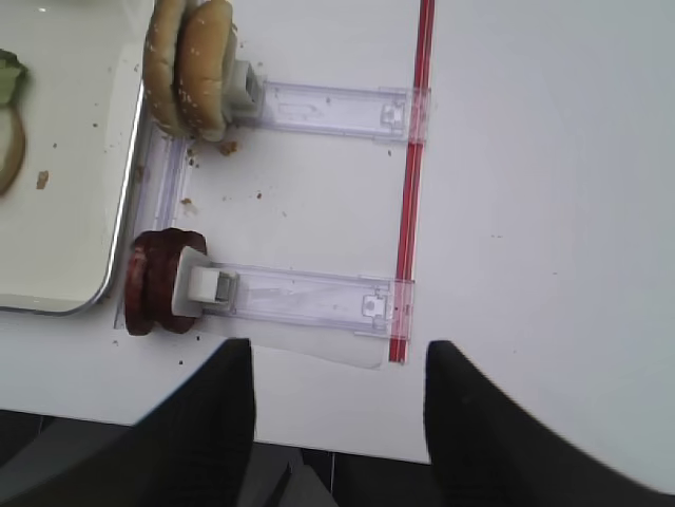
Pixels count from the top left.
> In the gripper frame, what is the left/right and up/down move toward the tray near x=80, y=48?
The in-plane displacement from the gripper axis to the tray near x=80, y=48 amounts to 0.184m left and 0.063m up.
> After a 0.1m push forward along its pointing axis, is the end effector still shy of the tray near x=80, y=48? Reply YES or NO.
YES
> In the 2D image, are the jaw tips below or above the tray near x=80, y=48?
The jaw tips appear below the tray near x=80, y=48 in the 2D image.
